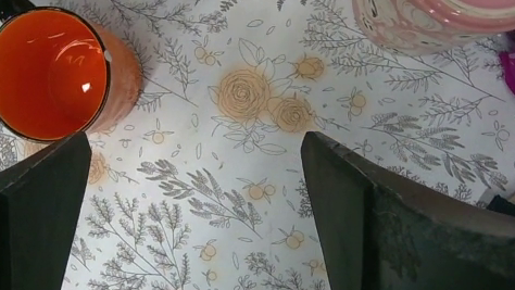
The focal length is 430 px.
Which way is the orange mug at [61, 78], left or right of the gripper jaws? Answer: I'd say left.
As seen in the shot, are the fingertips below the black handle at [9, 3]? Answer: Yes.
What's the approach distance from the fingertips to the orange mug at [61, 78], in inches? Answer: 6.0 in forward.
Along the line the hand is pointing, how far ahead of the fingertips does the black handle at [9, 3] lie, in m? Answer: Roughly 0.153 m ahead of the tips.
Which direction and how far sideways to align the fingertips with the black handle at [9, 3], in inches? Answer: I'd say 5.0 in to the left.
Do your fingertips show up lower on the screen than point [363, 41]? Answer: Yes.
